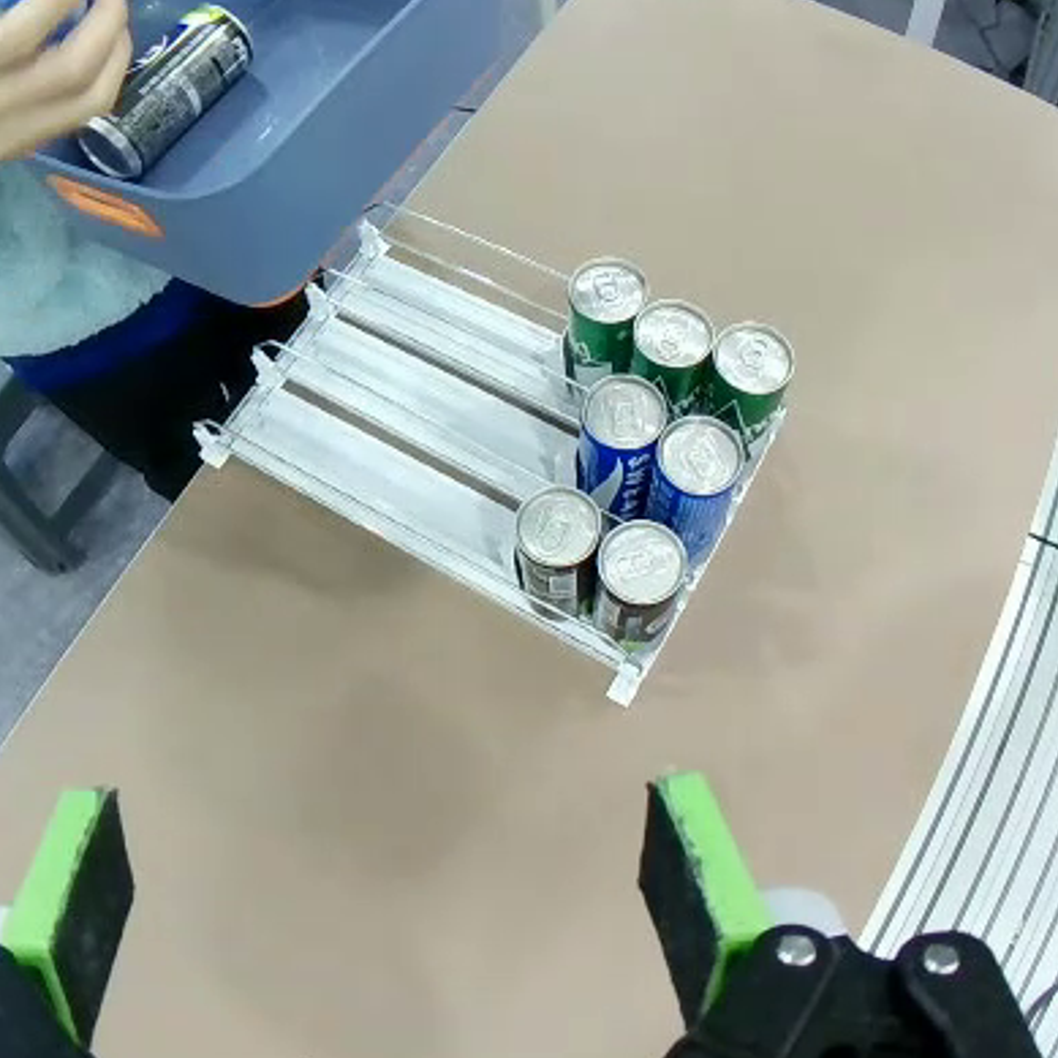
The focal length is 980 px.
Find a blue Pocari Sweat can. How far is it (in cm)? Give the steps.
Location: (621, 412)
Edge pixels: (581, 442), (654, 450)
Span in the image = √((654 - 581)² + (450 - 442)²) = 73 px
Actual span ≈ 4.5 cm
Depth = focal length × actual span / span in the image = 980 × 4.5 / 73 = 60.4 cm
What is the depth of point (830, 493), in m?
0.677
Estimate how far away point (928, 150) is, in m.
0.790
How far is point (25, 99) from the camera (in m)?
0.391
